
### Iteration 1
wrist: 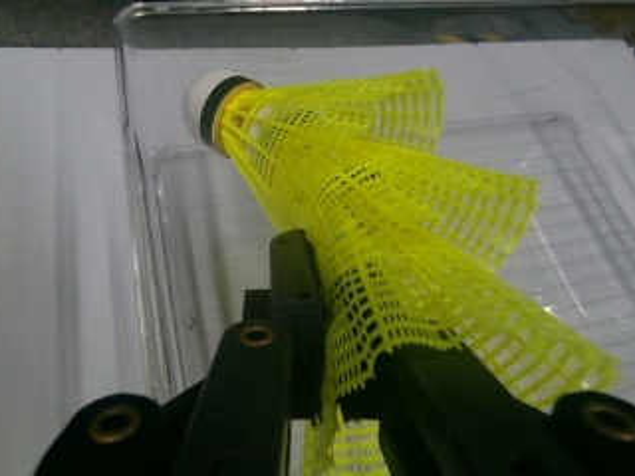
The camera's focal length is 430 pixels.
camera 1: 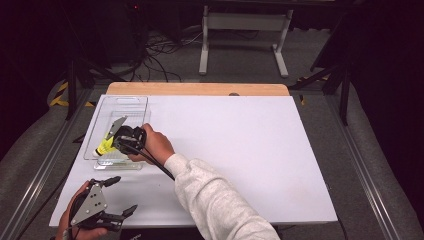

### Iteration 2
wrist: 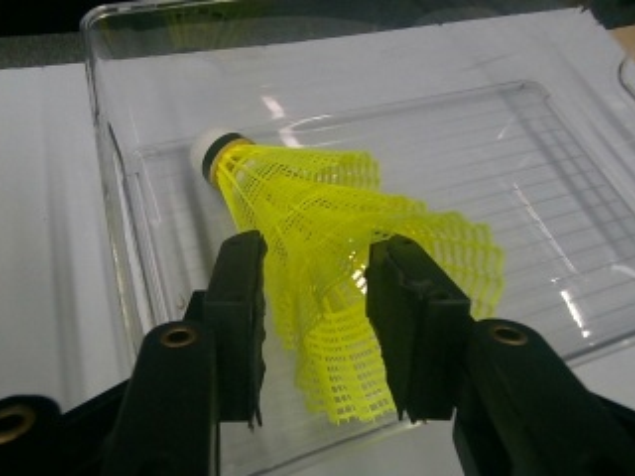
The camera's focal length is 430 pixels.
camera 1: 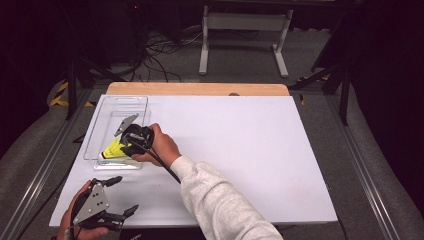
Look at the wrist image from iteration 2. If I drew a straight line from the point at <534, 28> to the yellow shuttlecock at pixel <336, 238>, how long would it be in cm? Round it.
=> Approx. 28 cm
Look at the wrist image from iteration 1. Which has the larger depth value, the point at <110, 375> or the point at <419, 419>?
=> The point at <110, 375>
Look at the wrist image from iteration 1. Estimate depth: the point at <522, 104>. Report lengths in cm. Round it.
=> Approx. 28 cm
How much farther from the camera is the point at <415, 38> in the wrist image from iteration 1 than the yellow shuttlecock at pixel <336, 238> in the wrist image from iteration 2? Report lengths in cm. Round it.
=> 15 cm
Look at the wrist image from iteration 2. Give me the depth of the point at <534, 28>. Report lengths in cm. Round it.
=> Approx. 31 cm
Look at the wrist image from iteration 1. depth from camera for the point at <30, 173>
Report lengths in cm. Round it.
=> Approx. 18 cm
